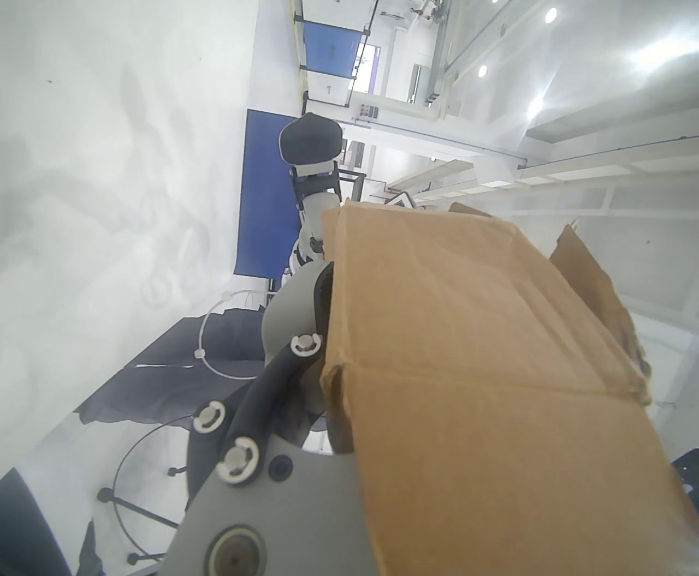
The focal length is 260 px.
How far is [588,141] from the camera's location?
495.0 centimetres

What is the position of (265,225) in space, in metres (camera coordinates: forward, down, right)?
(0.646, -0.155, -0.183)

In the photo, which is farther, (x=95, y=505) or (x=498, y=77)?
(x=498, y=77)

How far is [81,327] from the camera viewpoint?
19.4 centimetres

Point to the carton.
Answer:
(463, 355)

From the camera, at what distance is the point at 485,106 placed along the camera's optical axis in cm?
595.6

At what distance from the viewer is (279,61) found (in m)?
3.35

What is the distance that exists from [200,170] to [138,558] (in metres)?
2.03

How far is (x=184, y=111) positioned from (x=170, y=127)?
3.8 cm

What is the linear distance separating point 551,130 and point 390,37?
438.6 cm

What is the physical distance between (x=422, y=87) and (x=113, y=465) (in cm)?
863.4

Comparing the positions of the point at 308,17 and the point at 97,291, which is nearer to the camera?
the point at 97,291

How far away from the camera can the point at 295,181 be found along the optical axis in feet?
0.84

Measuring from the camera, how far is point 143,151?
239 millimetres

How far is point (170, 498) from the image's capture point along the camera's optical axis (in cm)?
171.6

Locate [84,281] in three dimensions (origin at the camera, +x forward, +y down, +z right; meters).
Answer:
(0.191, -0.005, -0.197)

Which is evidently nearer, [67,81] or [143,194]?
[67,81]

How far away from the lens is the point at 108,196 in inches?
8.05
